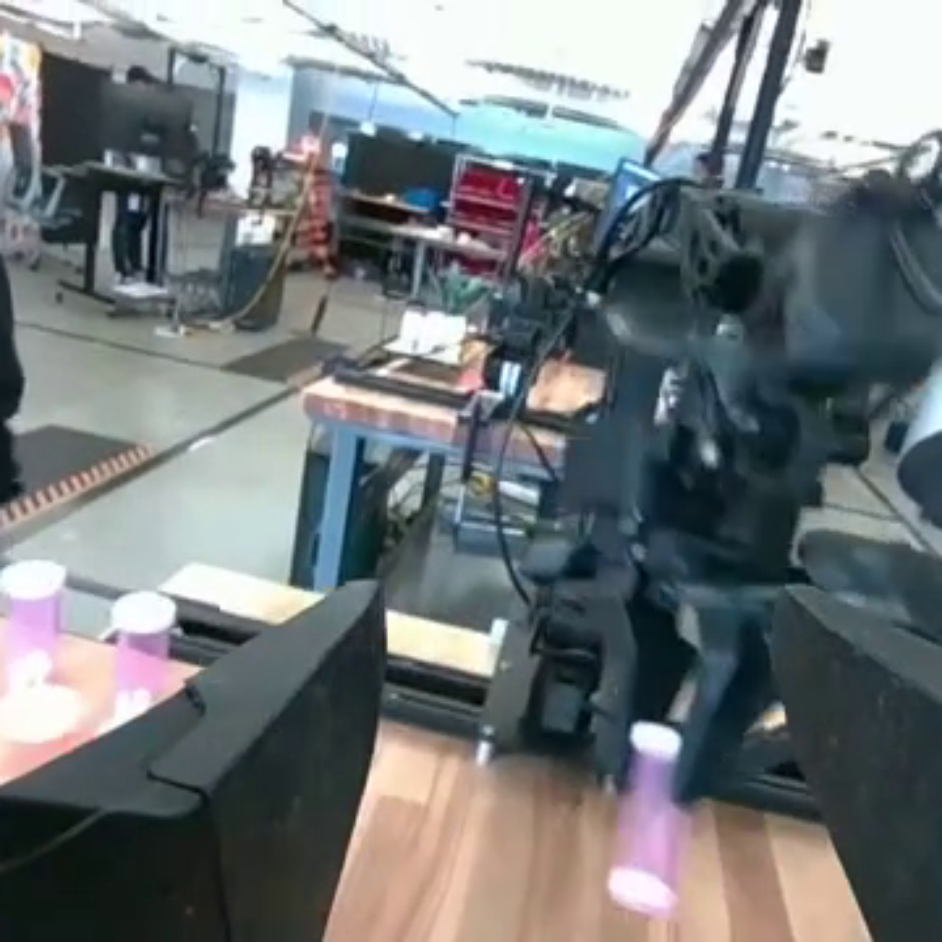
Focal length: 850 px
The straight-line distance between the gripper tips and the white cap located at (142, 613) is 34.8 cm.
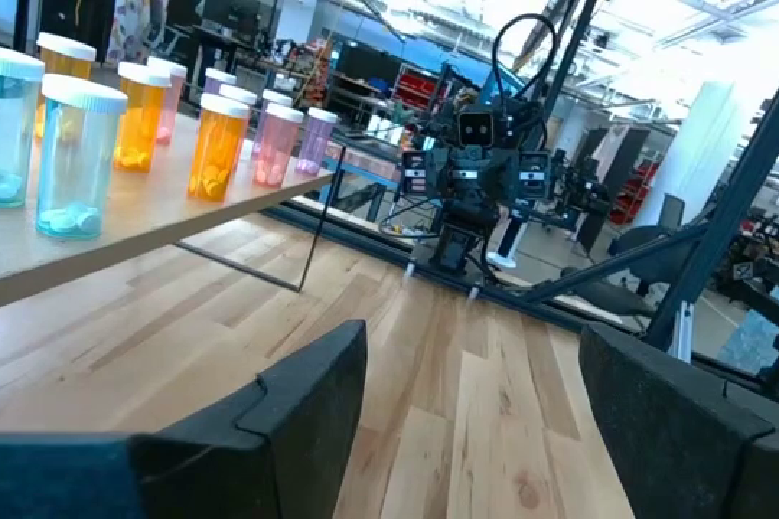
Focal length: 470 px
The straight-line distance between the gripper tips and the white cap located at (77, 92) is 18.7 cm.
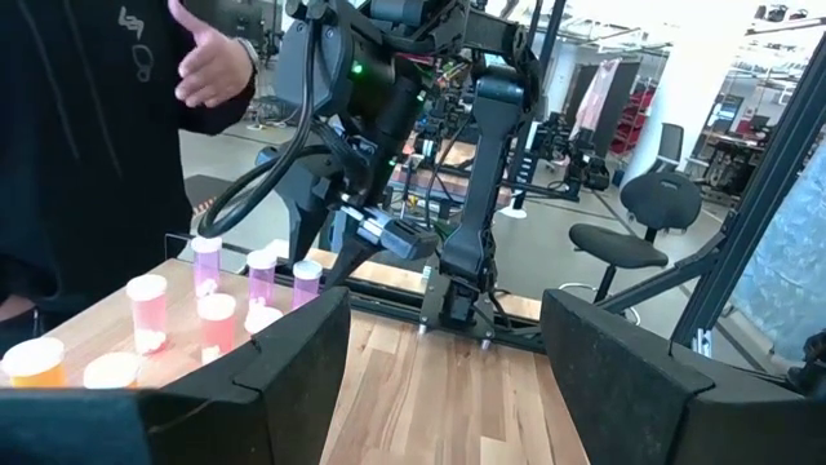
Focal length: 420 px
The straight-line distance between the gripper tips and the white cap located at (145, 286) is 31.6 cm.
